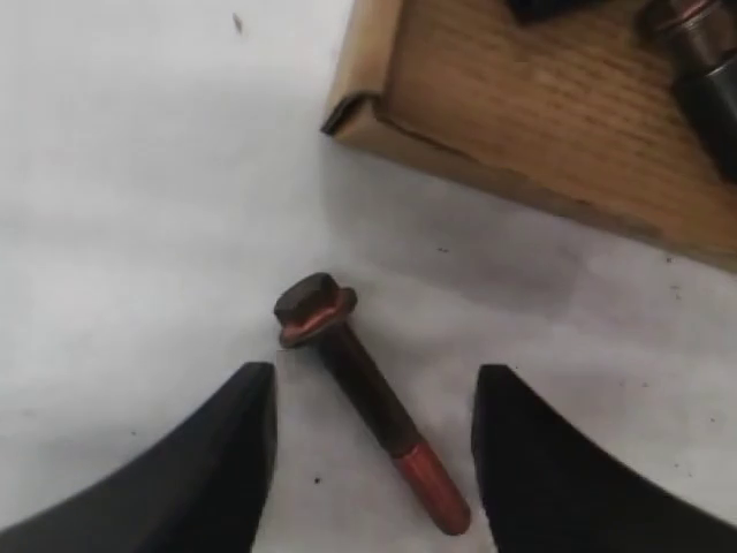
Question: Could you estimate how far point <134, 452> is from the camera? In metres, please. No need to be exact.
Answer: Point <134, 452> sits about 0.13 metres away.

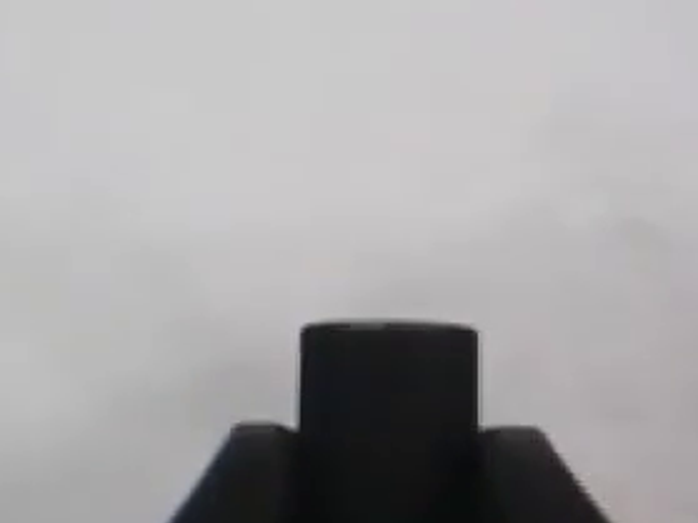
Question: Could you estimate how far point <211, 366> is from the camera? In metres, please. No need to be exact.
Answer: Point <211, 366> sits about 0.38 metres away.

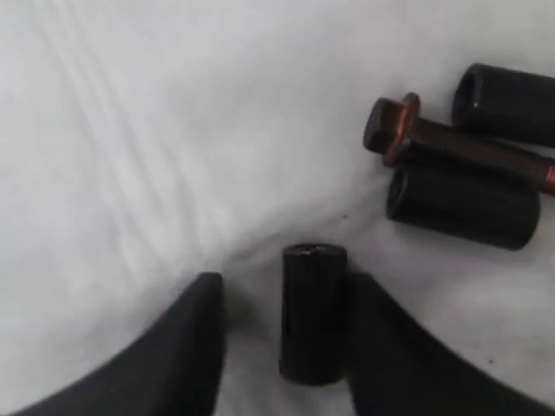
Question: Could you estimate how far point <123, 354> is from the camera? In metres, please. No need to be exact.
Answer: Point <123, 354> sits about 0.08 metres away.

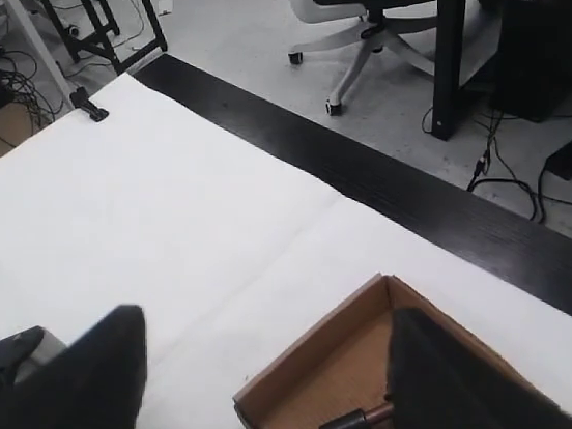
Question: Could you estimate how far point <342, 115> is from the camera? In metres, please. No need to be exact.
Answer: Point <342, 115> sits about 1.80 metres away.

